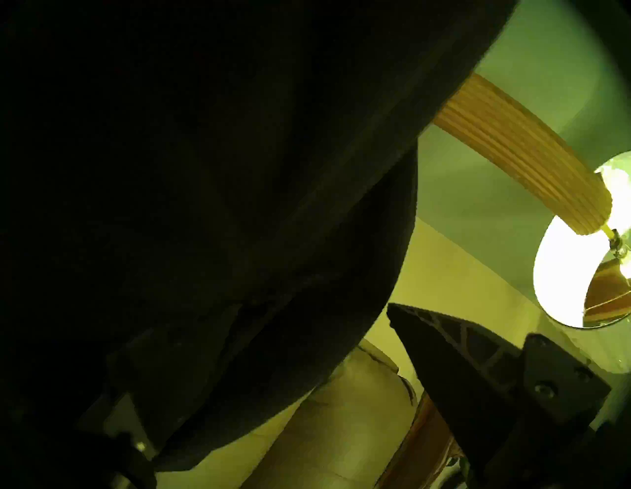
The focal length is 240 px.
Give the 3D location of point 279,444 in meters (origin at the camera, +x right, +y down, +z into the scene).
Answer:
(-0.072, 0.426, 0.452)

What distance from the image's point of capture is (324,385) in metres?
0.487

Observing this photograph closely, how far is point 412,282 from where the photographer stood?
1.150 meters

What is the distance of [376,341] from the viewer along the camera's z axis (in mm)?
1034

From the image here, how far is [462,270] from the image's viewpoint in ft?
3.943

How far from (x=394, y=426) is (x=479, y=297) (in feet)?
3.155

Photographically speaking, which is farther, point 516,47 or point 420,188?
point 420,188

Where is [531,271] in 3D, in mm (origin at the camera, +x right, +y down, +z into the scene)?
(1082, 141, 1034)

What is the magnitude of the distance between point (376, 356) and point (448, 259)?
851 millimetres

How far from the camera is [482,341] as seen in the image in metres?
0.071

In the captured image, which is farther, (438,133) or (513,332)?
(513,332)

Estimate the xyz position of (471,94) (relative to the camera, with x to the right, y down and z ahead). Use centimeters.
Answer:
(26.4, -24.8, 35.0)

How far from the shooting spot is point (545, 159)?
33.5 centimetres

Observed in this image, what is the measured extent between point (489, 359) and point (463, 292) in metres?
1.324

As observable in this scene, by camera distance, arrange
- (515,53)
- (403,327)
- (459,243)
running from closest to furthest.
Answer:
(403,327), (515,53), (459,243)

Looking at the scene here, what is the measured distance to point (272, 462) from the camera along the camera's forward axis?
0.428m

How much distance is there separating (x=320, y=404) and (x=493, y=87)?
690mm

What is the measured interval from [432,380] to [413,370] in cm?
113.0

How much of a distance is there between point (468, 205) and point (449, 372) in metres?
1.158

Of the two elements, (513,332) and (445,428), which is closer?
(445,428)

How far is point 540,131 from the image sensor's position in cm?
32.6

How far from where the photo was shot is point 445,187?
1.016 meters

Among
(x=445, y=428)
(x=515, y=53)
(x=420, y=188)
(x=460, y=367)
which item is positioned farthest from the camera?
(x=420, y=188)
